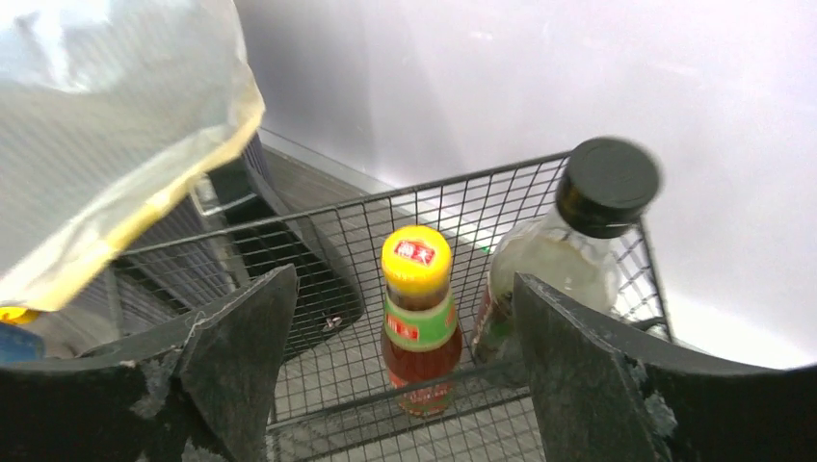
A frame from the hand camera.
1. Would the small bottle at pixel (554, 247) sit on the left once the photo is rotated through 180 degrees?
Yes
2. Would a rule saying the gripper must be to the left of the black cap at pixel (608, 183), in the camera's view, be satisfied?
Yes
3. Turning the photo upside down by flipping it top to bottom, on which side would the small bottle at pixel (554, 247) appear, right or left?
Right
4. Suppose the black cap at pixel (608, 183) gets nudged to the left in the picture; would it end up more centred?
Yes
